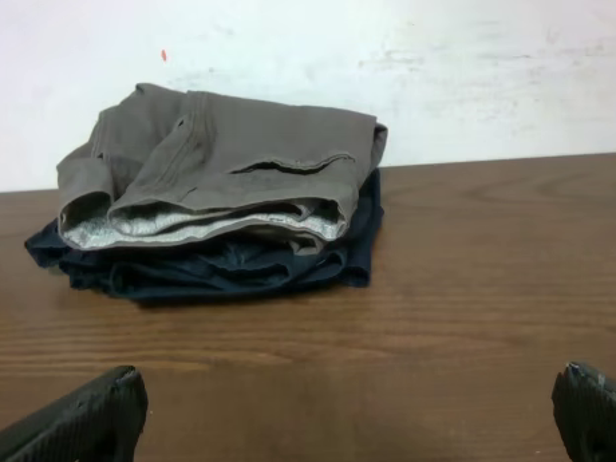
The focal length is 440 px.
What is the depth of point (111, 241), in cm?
32.4
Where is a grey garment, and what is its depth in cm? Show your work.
Pixel: (201, 165)
Opposite edges: (58, 167), (375, 167)
Size in pixels = 375 - 58 = 317 px
Real size ≈ 27.4 cm
Distance from the camera = focal length × real size / size in pixels = 440 × 27.4 / 317 = 38.0 cm
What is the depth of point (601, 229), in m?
0.453
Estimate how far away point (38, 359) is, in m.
0.337
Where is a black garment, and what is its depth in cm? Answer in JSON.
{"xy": [236, 265], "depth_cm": 35.0}
